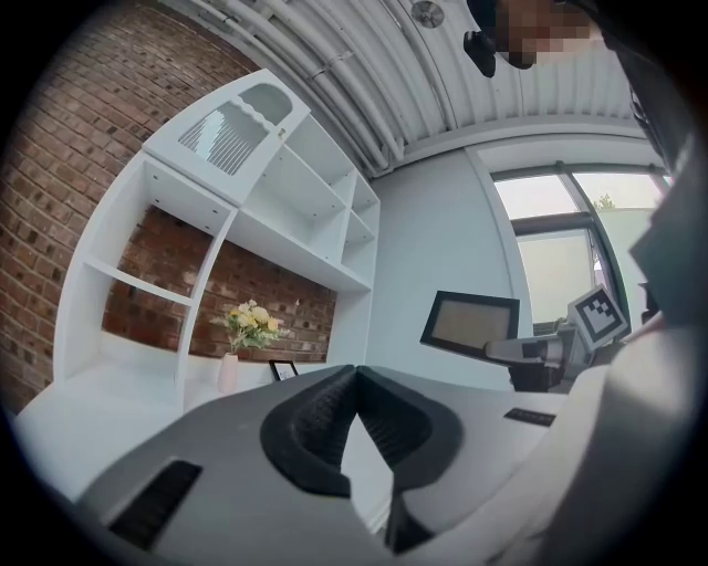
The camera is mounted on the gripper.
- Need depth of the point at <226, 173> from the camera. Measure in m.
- approximately 0.305 m
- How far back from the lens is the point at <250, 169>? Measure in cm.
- approximately 35.7 cm
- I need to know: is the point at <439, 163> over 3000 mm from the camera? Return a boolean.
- false
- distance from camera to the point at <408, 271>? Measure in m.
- approximately 1.112 m
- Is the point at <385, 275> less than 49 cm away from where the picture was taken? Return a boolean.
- false
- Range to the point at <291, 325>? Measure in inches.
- approximately 31.5 in
